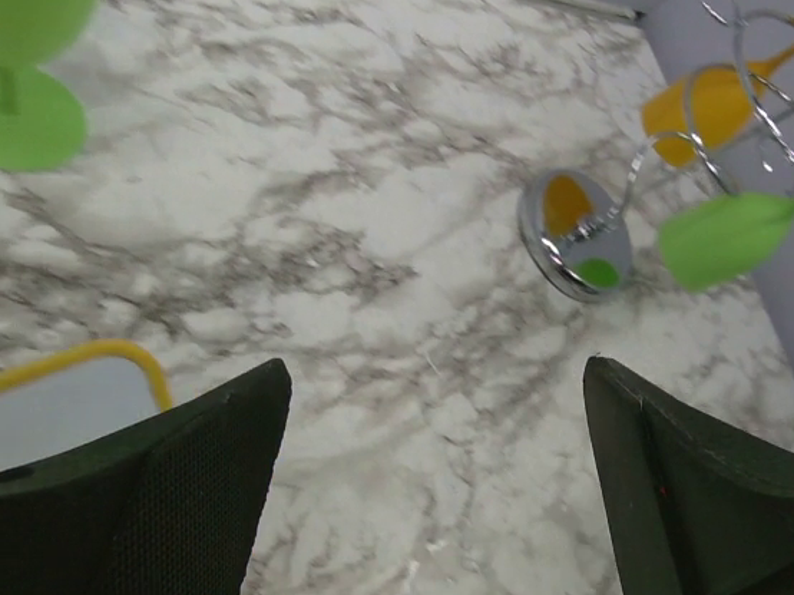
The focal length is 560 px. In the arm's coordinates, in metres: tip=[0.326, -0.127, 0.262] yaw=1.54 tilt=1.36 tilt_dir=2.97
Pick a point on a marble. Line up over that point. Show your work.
Marble: at (323, 126)
Where the gripper would land: (219, 478)
Gap right in the picture ≈ 0.031 m
Gap up in the picture ≈ 0.279 m
Picture right, in the arm's axes = (cos(yaw), sin(yaw)) = (cos(1.54), sin(1.54)) = (0.031, 1.000)
Picture up, in the arm's axes = (-sin(yaw), cos(yaw)) = (-1.000, 0.031)
Move = gap right * picture right + gap up * picture up = 0.031 * (0.031, 1.000) + 0.279 * (-1.000, 0.031) = (-0.278, 0.040) m
Target = tip + move = (0.326, -0.127) + (-0.278, 0.040) = (0.048, -0.087) m
Distance to move = sqrt((-0.278)^2 + 0.040^2) = 0.281 m
Already lined up (within 0.02 m)? 0.281 >= 0.02, so no
